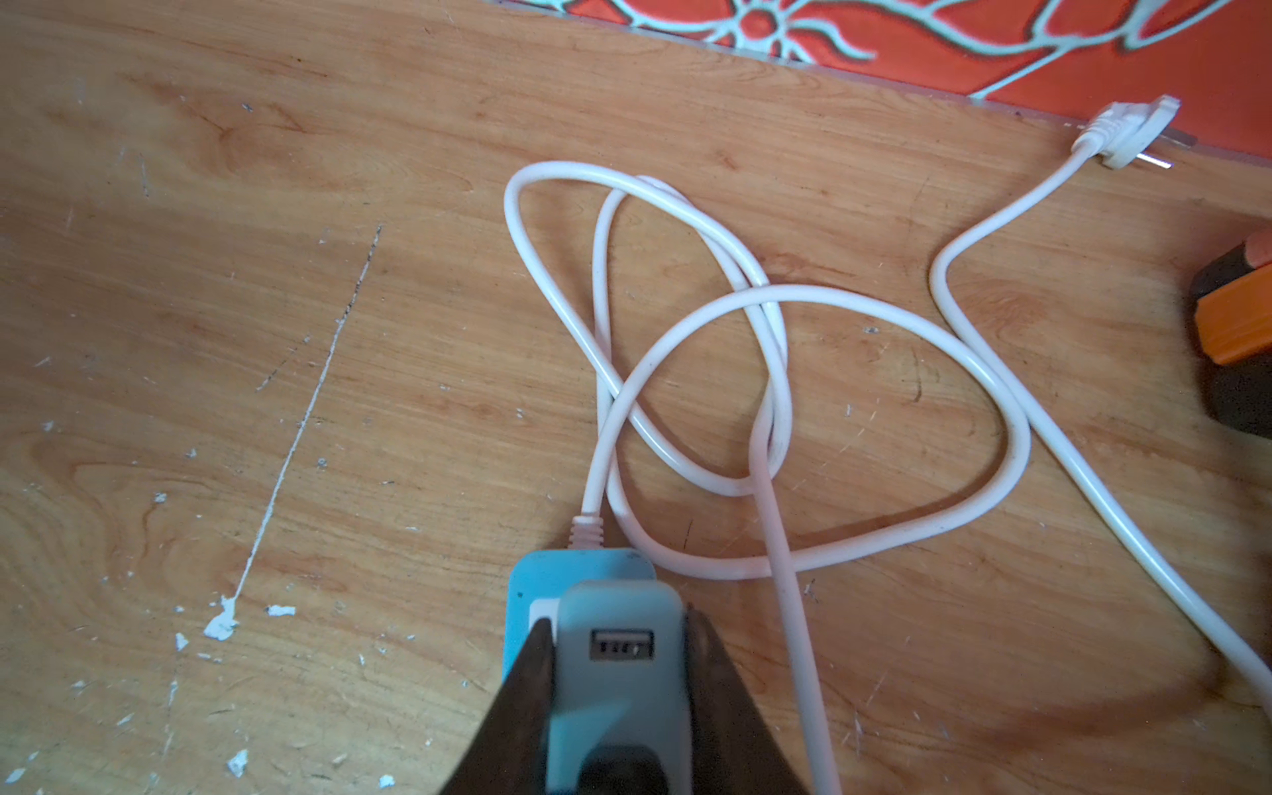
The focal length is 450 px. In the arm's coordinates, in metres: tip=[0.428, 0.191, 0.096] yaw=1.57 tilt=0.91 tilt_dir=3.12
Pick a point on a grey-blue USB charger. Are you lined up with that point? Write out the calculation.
Grey-blue USB charger: at (620, 661)
Where the gripper would land if it went straight down: (625, 641)
Gap right in the picture ≈ -0.001 m
Gap up in the picture ≈ -0.003 m
Picture right, in the arm's axes = (cos(yaw), sin(yaw)) = (cos(1.57), sin(1.57)) = (0.001, 1.000)
Picture up, in the arm's axes = (-sin(yaw), cos(yaw)) = (-1.000, 0.001)
Move = gap right · picture right + gap up · picture up = -0.001 · (0.001, 1.000) + (-0.003) · (-1.000, 0.001) = (0.003, -0.001) m
Goal = tip + move = (0.428, 0.191) + (0.003, -0.001) = (0.431, 0.190) m
Distance to move = √(0.003² + (-0.001)²) = 0.003 m
Lined up (within 0.02 m)? 0.003 < 0.02, so yes
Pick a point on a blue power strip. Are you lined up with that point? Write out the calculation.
Blue power strip: at (537, 578)
Where the gripper would land if it went straight down: (625, 641)
Gap right in the picture ≈ -0.027 m
Gap up in the picture ≈ 0.015 m
Picture right, in the arm's axes = (cos(yaw), sin(yaw)) = (cos(1.57), sin(1.57)) = (0.001, 1.000)
Picture up, in the arm's axes = (-sin(yaw), cos(yaw)) = (-1.000, 0.001)
Move = gap right · picture right + gap up · picture up = -0.027 · (0.001, 1.000) + 0.015 · (-1.000, 0.001) = (-0.015, -0.027) m
Goal = tip + move = (0.428, 0.191) + (-0.015, -0.027) = (0.413, 0.164) m
Distance to move = √((-0.015)² + (-0.027)²) = 0.031 m
Lined up (within 0.02 m)? 0.031 ≥ 0.02, so no
